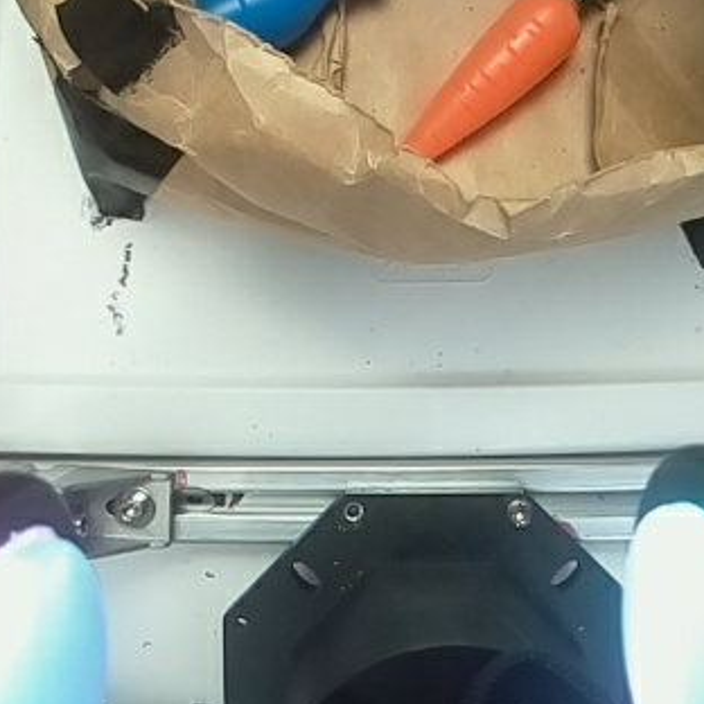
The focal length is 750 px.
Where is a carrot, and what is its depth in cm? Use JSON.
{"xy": [533, 37], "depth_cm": 27.6}
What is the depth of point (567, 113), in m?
0.29
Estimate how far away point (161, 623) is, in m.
0.29
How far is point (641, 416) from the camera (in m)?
0.28
